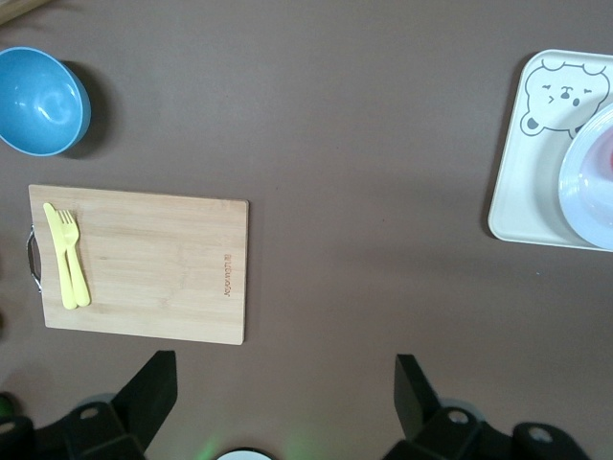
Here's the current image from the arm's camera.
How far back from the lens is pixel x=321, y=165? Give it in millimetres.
546
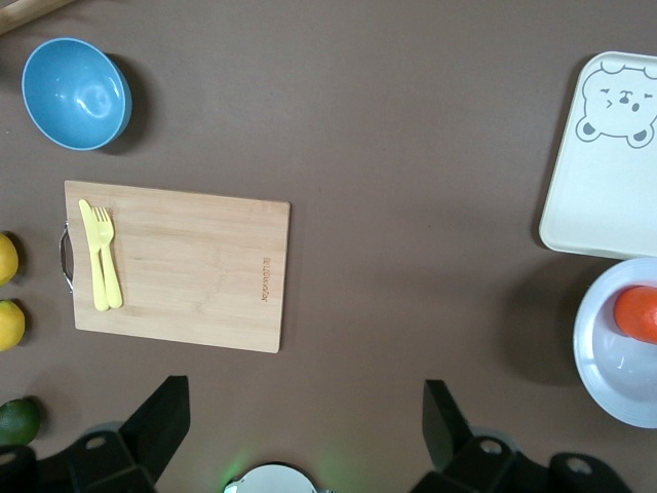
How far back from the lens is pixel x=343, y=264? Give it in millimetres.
600
